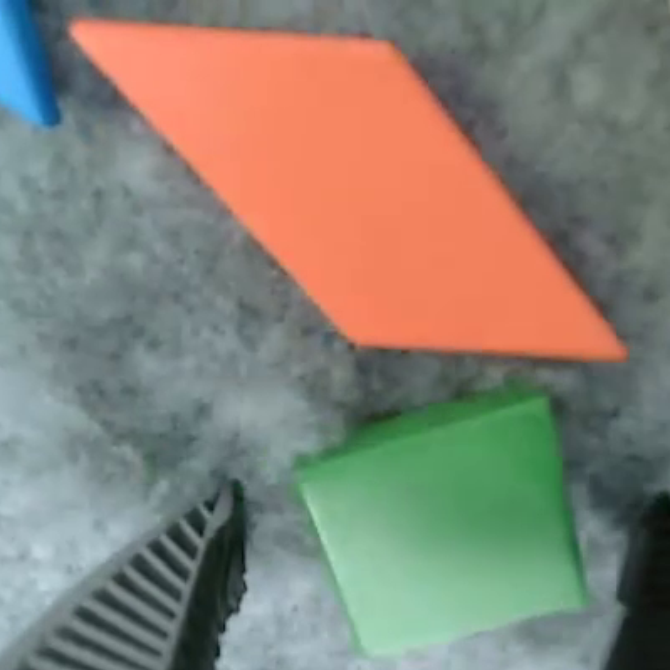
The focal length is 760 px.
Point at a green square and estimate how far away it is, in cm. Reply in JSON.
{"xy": [442, 541], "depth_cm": 10.3}
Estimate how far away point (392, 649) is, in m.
0.11
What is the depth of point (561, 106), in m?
0.09
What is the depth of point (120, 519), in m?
0.12
